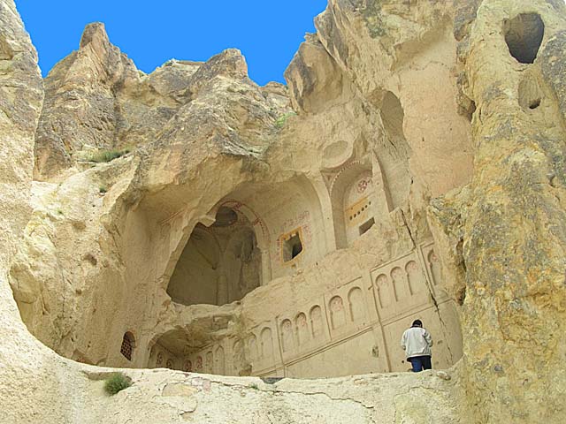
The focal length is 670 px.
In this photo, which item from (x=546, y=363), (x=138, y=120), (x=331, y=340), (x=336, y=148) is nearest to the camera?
(x=546, y=363)

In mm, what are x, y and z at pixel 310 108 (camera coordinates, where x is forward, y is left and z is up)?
(16109, -671, 2502)

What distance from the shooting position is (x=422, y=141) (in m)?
11.6

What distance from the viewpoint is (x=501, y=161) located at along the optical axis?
8398 millimetres

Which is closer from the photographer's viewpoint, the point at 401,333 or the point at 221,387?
the point at 221,387

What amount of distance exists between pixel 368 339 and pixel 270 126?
6921 millimetres

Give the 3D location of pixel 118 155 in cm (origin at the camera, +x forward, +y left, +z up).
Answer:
(1780, 439, 152)

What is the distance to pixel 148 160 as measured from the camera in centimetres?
1541

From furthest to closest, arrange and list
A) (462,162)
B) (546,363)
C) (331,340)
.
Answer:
(331,340)
(462,162)
(546,363)

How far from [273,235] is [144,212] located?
323cm

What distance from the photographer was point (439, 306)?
11.6 metres

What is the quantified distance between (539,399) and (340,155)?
31.3 ft

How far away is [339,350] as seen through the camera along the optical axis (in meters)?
12.7

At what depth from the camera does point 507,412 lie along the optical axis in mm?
6742

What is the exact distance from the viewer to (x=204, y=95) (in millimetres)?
17250

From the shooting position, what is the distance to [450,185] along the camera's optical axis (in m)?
10.9

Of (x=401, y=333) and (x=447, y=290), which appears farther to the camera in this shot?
(x=401, y=333)

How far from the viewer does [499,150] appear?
8.51 metres

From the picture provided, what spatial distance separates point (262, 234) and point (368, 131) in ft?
12.5

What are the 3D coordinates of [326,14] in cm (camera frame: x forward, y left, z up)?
(1515, -99, 448)

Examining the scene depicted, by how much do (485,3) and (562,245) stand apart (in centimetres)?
492

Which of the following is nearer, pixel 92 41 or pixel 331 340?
pixel 331 340

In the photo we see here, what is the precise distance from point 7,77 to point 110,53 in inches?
574
